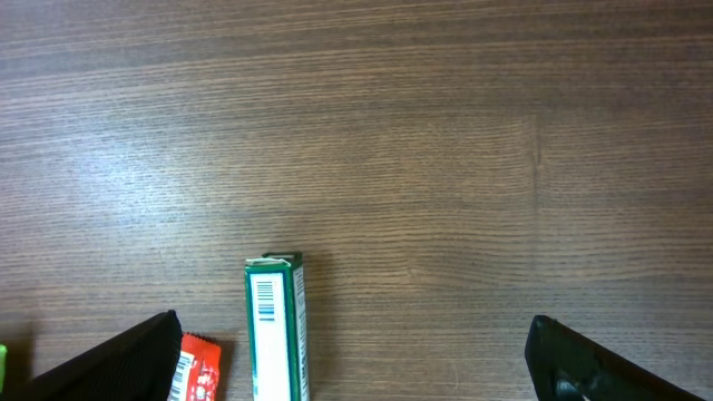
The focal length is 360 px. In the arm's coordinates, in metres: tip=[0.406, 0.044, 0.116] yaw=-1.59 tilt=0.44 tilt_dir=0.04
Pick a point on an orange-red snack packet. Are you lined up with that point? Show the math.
Orange-red snack packet: at (202, 372)
Where the gripper would land: (359, 259)
Gap right in the image ≈ -0.094 m
Gap up in the image ≈ -0.069 m
Image right, in the arm's axes = (cos(yaw), sin(yaw)) = (cos(-1.59), sin(-1.59)) = (-0.019, -1.000)
Image up, in the arm's axes = (-sin(yaw), cos(yaw)) = (1.000, -0.019)
Move = gap right * image right + gap up * image up = -0.094 * (-0.019, -1.000) + (-0.069) * (1.000, -0.019) = (-0.067, 0.095) m
New position = tip + move = (0.406, 0.044) + (-0.067, 0.095) = (0.339, 0.139) m
Length of the move = sqrt((-0.067)^2 + 0.095^2) = 0.116 m
Lined up (within 0.02 m)? 0.116 >= 0.02, so no
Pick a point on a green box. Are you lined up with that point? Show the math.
Green box: at (273, 272)
Where the gripper would land: (359, 259)
Gap right in the image ≈ -0.044 m
Gap up in the image ≈ -0.003 m
Image right, in the arm's axes = (cos(yaw), sin(yaw)) = (cos(-1.59), sin(-1.59)) = (-0.019, -1.000)
Image up, in the arm's axes = (-sin(yaw), cos(yaw)) = (1.000, -0.019)
Move = gap right * image right + gap up * image up = -0.044 * (-0.019, -1.000) + (-0.003) * (1.000, -0.019) = (-0.002, 0.044) m
New position = tip + move = (0.406, 0.044) + (-0.002, 0.044) = (0.404, 0.088) m
Length of the move = sqrt((-0.002)^2 + 0.044^2) = 0.044 m
Lined up (within 0.02 m)? 0.044 >= 0.02, so no
